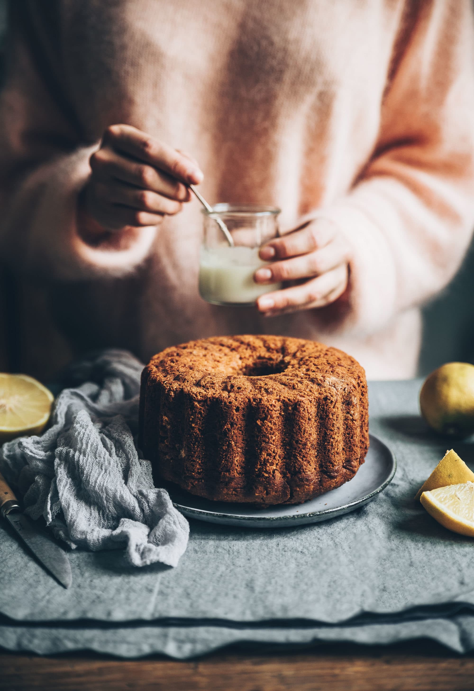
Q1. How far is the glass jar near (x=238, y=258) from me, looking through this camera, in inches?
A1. It's 33.3 inches away.

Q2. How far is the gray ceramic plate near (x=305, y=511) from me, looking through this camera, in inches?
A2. It's 26.8 inches away.

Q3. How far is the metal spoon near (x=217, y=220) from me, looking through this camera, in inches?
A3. It's 32.7 inches away.

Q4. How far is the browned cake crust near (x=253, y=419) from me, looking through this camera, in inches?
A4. It's 27.0 inches away.

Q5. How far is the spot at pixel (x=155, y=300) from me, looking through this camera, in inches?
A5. It's 44.1 inches away.

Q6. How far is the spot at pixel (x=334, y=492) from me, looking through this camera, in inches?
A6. It's 28.3 inches away.

